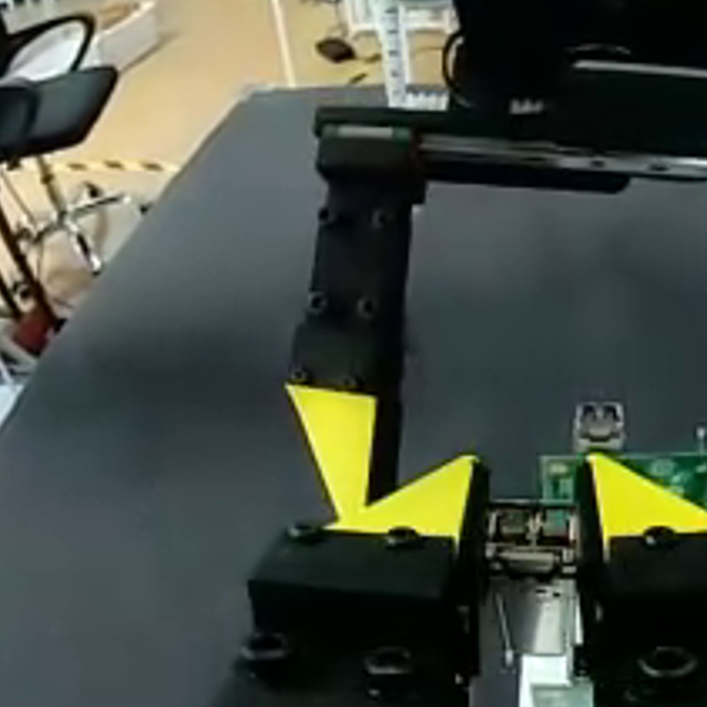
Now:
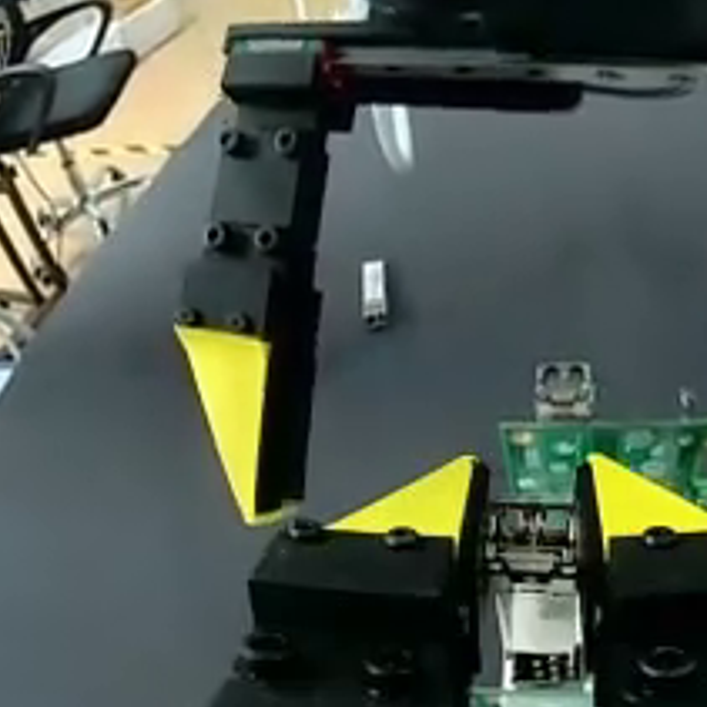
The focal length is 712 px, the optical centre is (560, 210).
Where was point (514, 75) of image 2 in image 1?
[578, 165]
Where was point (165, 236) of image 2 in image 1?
[171, 265]
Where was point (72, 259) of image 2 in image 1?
[50, 274]
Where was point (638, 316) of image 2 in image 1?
[637, 350]
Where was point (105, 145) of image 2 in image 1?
[83, 161]
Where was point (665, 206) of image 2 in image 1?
[659, 244]
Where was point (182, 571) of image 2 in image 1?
[206, 593]
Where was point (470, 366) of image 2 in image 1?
[480, 397]
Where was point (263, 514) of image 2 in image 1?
hidden
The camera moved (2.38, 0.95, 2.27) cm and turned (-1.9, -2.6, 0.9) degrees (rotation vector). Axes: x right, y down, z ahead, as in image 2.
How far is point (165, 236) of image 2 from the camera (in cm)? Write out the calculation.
Same point in image 1: (171, 265)
Lens distortion: too large to triangulate
Depth by eye ≈ 50.1 cm
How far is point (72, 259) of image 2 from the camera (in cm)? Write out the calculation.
Same point in image 1: (50, 274)
Lens distortion: too large to triangulate
Depth by eye ≈ 166.9 cm
